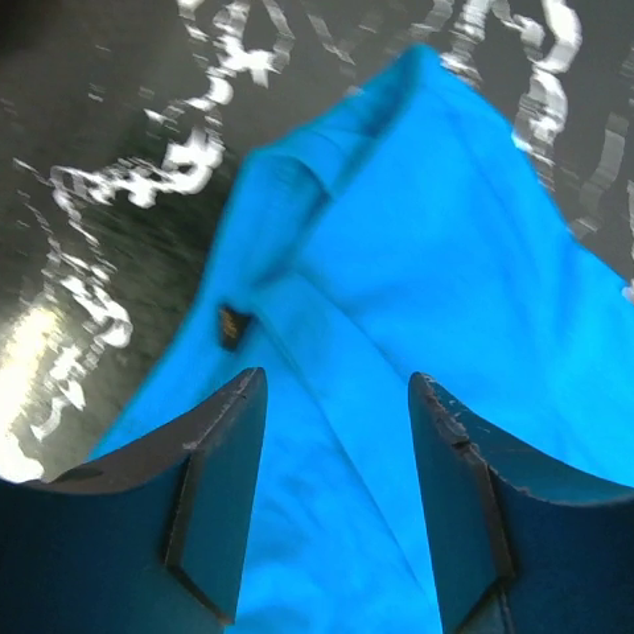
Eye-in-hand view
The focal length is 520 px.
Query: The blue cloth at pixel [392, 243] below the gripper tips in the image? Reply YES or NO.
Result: NO.
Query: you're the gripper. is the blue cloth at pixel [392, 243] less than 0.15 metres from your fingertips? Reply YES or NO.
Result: YES.
